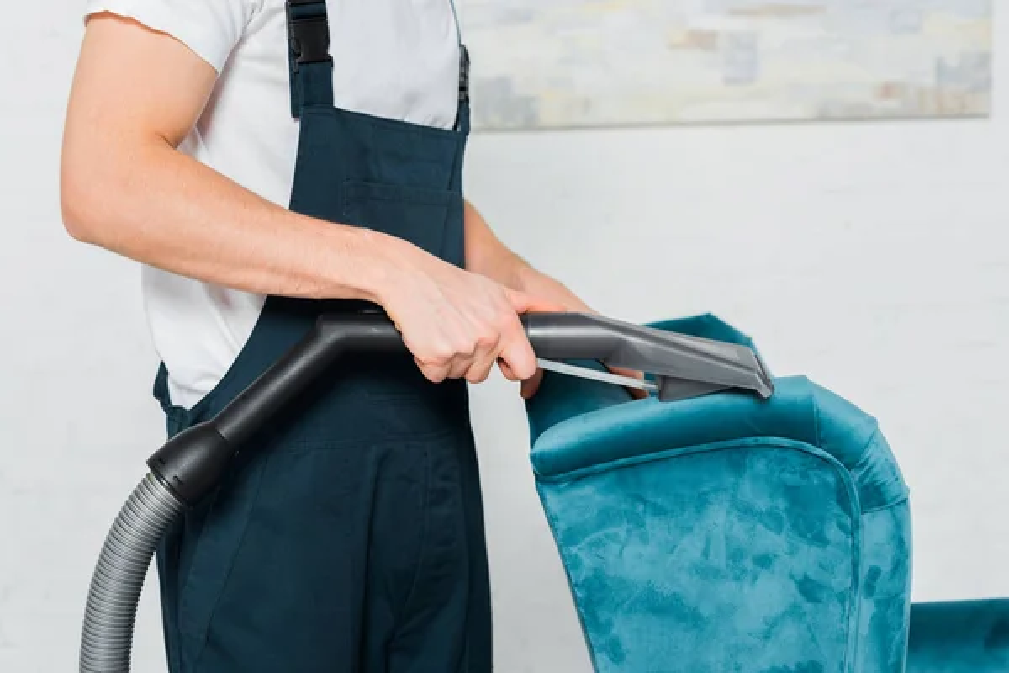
the black upholstery nozzle at (380, 333) length estimate (m) = 0.5
